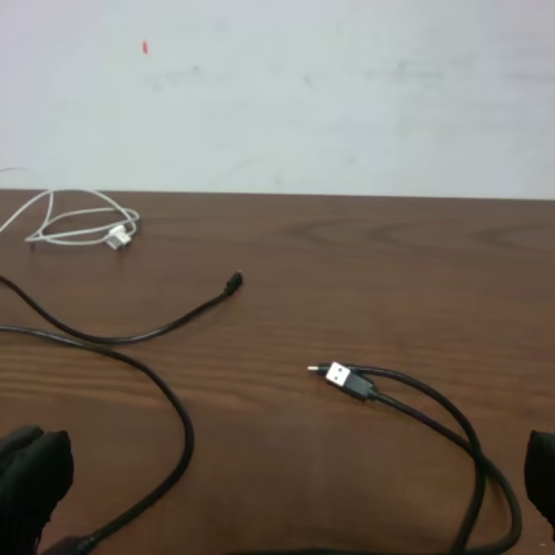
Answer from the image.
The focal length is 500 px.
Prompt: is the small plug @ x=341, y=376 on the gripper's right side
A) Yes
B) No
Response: A)

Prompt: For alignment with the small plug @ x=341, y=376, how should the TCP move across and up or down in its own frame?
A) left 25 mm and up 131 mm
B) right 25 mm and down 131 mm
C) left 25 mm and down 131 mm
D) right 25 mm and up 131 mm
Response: B)

